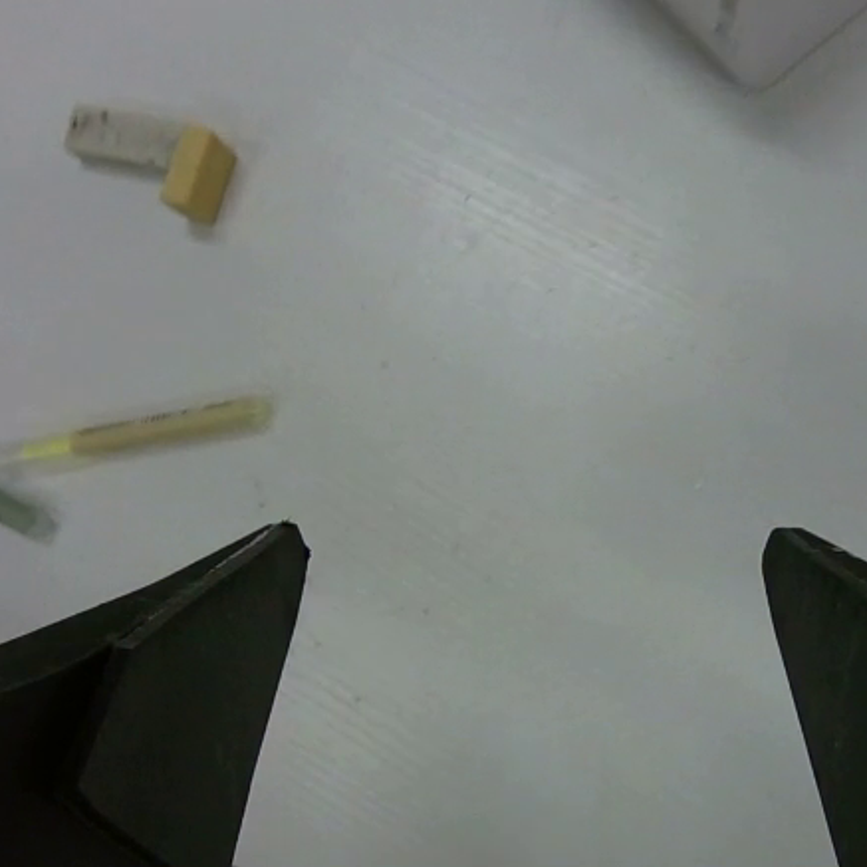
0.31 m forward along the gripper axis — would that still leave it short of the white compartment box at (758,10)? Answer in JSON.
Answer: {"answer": false}
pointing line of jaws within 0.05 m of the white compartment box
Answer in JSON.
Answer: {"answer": false}
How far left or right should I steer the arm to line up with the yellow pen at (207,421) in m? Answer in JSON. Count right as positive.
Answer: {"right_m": -0.129}
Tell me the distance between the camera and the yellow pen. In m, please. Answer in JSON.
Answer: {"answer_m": 0.312}
